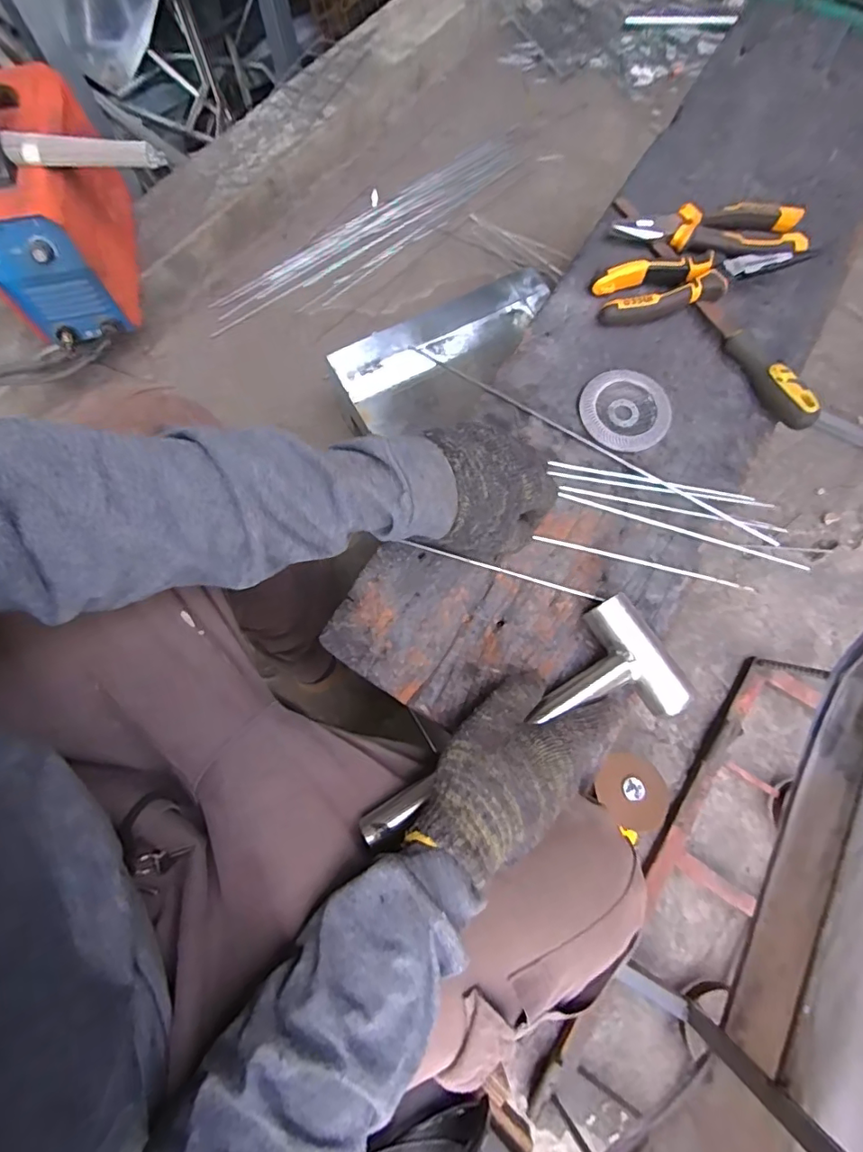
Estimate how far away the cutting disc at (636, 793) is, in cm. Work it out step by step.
Edge pixels: (630, 753), (631, 831)
Real size ≈ 10.4 cm
Size in pixels = sqrt((631 - 630)^2 + (831 - 753)^2) = 78 px
Focal length ≈ 520 px
Depth = focal length * real size / size in pixels = 520 * 10.4 / 78 = 69.3 cm
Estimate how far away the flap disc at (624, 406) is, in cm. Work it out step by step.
Edge pixels: (577, 411), (672, 411)
Real size ≈ 8.8 cm
Size in pixels = 672 - 577 = 95 px
Depth = focal length * real size / size in pixels = 520 * 8.8 / 95 = 48.2 cm
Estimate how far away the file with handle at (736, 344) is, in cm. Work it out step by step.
Edge pixels: (612, 205), (814, 425)
Real size ≈ 28.7 cm
Size in pixels = sqrt((814 - 612)^2 + (425 - 205)^2) = 299 px
Depth = focal length * real size / size in pixels = 520 * 28.7 / 299 = 49.9 cm
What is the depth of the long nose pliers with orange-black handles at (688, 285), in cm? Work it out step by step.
Edge pixels: (599, 307), (814, 254)
Real size ≈ 21.2 cm
Size in pixels = sqrt((814 - 599)^2 + (307 - 254)^2) = 221 px
Depth = focal length * real size / size in pixels = 520 * 21.2 / 221 = 49.9 cm
